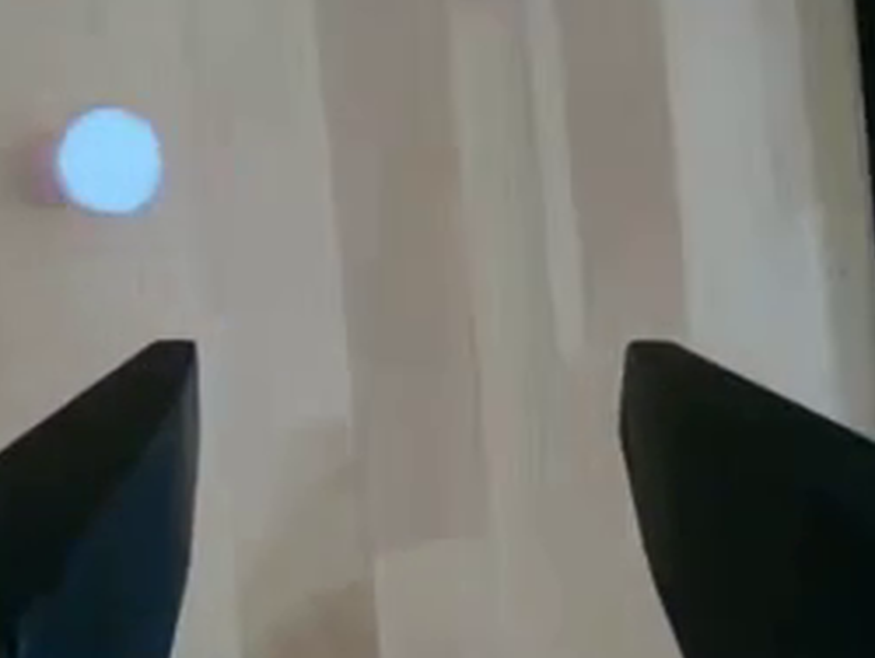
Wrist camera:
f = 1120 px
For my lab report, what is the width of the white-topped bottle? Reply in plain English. Something like 2.8 centimeters.
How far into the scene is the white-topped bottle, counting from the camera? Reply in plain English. Estimated at 28.3 centimeters.
